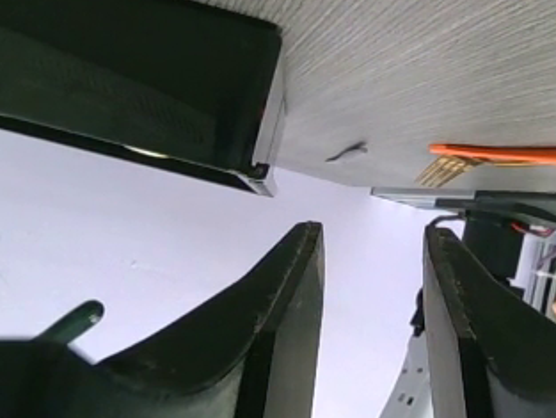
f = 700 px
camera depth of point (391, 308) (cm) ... 101
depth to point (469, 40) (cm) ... 19
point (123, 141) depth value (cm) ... 24
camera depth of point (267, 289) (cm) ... 10
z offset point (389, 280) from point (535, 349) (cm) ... 93
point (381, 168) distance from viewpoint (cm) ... 62
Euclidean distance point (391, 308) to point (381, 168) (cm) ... 44
